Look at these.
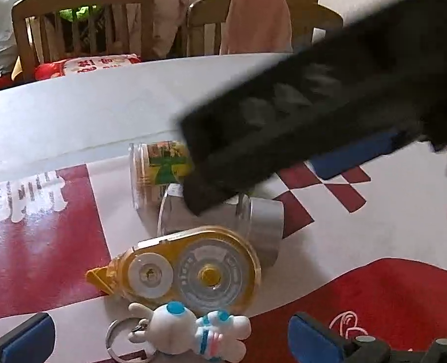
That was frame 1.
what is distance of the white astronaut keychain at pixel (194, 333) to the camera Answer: 6.2 inches
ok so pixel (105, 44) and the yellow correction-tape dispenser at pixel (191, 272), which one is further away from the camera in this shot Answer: pixel (105, 44)
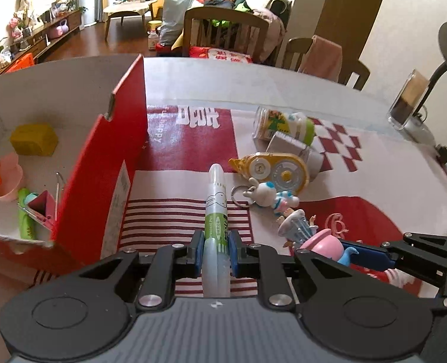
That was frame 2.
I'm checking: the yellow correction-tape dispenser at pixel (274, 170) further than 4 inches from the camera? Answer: yes
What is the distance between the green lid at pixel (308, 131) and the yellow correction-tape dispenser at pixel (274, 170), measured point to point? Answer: 3.4 inches
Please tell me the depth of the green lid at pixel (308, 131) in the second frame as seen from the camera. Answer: 10.9 inches
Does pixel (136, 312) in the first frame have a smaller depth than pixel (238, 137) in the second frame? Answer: yes
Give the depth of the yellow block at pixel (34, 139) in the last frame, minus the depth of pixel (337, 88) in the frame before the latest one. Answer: 5.1 inches
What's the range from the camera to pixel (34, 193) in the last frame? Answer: 6.9 inches
